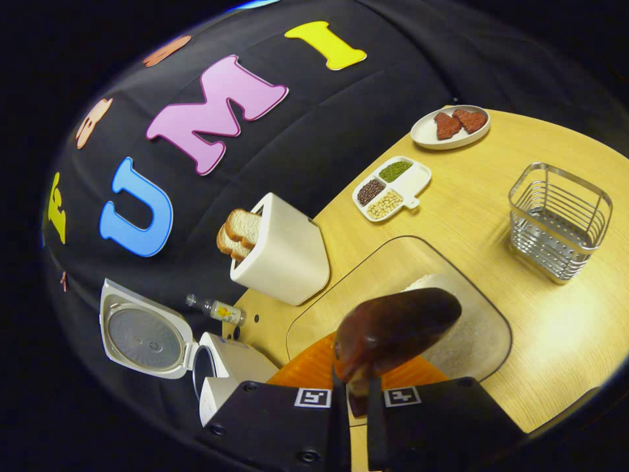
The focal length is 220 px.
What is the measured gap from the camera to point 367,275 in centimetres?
33.3

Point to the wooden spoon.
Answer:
(396, 330)

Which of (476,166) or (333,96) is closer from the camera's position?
(476,166)

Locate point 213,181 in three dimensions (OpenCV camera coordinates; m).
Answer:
(-0.300, -0.178, 0.543)

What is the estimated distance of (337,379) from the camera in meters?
0.08

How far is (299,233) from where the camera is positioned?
407 millimetres

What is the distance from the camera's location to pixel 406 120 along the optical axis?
578 mm

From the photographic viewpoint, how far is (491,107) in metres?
0.43

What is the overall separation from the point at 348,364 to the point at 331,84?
704 mm

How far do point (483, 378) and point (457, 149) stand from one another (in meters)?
0.44

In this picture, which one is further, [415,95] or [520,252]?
[415,95]

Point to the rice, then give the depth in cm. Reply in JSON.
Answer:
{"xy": [465, 328], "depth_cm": 16.3}

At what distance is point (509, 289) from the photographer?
149mm

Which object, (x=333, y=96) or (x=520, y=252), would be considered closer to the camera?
(x=520, y=252)

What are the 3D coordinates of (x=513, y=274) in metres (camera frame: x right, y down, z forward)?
(0.221, 0.050, 0.153)

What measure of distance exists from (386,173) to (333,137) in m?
0.25

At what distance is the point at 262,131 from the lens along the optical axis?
0.51 m

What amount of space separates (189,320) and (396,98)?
4.325 feet

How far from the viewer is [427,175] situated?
13.25 inches
